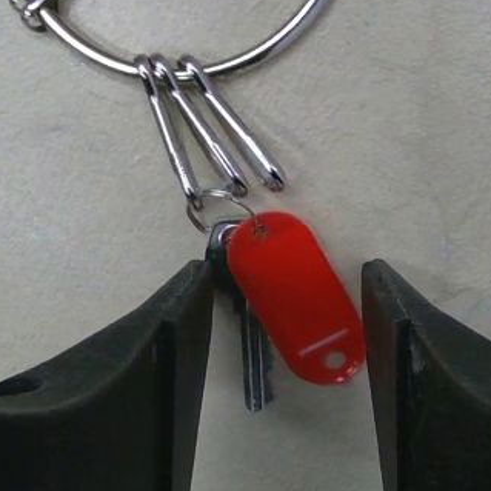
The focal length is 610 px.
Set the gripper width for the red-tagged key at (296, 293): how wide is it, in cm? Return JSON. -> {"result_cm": 2.1}
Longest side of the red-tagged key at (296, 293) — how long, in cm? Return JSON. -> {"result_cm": 4.6}
